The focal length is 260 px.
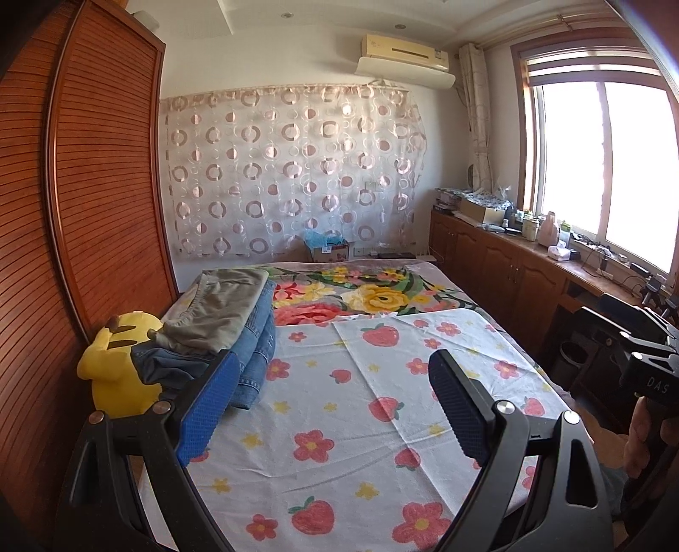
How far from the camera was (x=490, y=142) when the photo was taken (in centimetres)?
174.9

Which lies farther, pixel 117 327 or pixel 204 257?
pixel 204 257

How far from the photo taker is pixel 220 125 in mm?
1708

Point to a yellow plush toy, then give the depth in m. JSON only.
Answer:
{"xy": [118, 365], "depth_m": 0.438}

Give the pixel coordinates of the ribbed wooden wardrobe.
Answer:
(85,204)

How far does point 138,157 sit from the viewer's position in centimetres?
81.5

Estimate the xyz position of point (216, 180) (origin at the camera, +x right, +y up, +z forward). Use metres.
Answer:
(-0.968, 0.889, 1.908)

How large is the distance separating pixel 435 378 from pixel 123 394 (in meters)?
0.636

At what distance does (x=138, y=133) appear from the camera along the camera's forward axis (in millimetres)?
768

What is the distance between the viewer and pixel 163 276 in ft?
3.724

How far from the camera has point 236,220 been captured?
209.2cm

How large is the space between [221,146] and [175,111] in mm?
589

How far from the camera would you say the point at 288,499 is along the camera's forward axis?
0.743ft

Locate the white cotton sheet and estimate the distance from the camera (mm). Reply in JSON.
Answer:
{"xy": [360, 424], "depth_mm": 335}

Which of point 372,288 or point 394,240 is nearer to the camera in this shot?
point 372,288

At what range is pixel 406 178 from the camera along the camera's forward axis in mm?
2157

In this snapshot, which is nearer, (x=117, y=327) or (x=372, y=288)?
(x=117, y=327)

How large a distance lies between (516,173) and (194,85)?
2.768 m

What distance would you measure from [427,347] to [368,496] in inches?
12.69

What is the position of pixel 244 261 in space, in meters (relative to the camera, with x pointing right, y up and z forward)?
(-0.784, 0.232, 2.250)

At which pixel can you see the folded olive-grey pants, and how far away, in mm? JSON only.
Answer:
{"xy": [217, 309], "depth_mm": 405}
